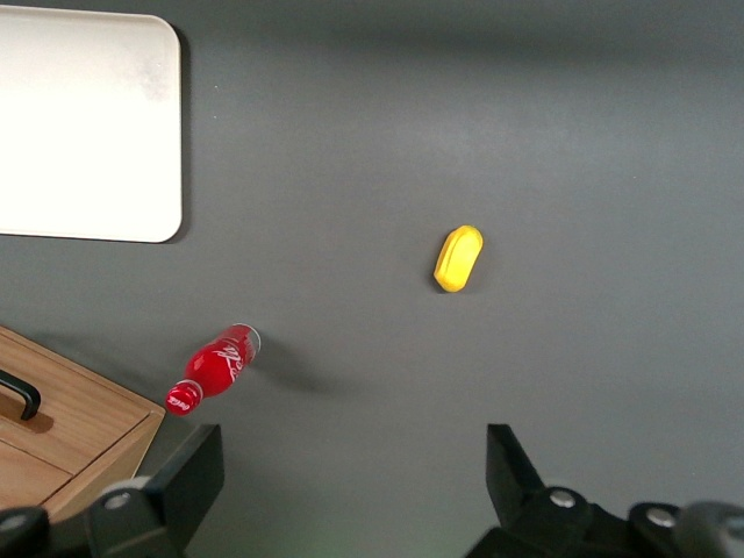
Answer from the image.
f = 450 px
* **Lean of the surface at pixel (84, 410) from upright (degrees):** 7
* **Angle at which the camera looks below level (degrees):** 81
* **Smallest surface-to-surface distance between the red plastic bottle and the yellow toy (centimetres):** 23.7
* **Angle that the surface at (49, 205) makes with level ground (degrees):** 0
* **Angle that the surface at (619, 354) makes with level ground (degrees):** 0
